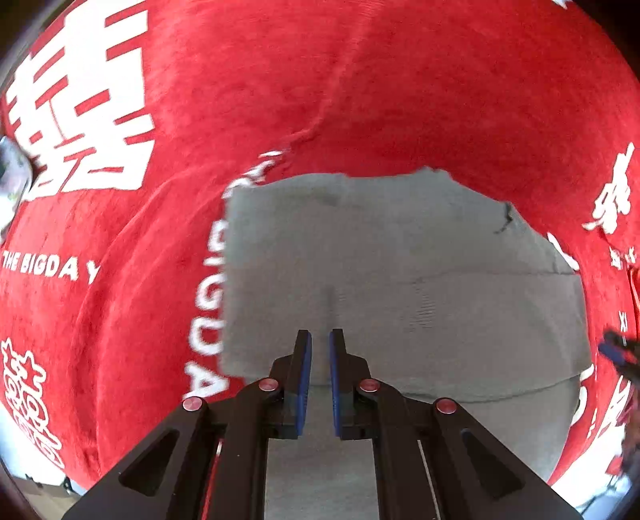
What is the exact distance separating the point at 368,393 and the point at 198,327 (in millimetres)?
165

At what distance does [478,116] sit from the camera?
173 mm

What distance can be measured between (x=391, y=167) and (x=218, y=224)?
0.635 feet

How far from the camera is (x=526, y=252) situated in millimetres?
235

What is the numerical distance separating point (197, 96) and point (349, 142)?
0.597 ft

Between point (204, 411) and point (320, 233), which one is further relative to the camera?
point (320, 233)

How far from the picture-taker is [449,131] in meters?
0.201

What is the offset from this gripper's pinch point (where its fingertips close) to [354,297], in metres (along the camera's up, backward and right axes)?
(0.016, -0.046, 0.026)

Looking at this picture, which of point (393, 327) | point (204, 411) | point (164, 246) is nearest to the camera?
point (204, 411)

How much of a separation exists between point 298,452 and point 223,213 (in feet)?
0.711

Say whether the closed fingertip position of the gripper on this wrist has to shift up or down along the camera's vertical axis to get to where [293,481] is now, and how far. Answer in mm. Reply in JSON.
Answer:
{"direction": "down", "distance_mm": 105}

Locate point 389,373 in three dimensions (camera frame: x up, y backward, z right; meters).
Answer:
(-0.069, -0.152, 0.047)

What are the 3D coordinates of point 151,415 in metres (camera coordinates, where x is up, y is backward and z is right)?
(-0.134, -0.161, -0.156)

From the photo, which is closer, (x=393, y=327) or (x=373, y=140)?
(x=393, y=327)

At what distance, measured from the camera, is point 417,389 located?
5.79 inches

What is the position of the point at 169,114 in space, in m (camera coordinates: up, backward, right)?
(0.199, -0.224, -0.190)

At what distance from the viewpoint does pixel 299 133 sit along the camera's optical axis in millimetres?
231

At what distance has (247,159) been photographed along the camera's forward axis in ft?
0.851

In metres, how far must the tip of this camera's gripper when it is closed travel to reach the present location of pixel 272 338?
0.044

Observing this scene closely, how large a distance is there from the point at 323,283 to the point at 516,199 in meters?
0.305

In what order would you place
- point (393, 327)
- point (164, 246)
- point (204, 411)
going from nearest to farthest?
point (204, 411), point (393, 327), point (164, 246)

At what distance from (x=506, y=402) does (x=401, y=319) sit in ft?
0.407

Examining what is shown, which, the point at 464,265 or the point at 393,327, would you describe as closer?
the point at 393,327

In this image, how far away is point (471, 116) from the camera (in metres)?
0.176

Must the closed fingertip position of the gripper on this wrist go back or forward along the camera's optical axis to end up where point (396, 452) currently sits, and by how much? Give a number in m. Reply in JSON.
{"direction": "back", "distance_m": 0.083}

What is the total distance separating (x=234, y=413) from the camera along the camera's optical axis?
6.3cm

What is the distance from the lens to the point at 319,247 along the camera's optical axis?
0.652 feet
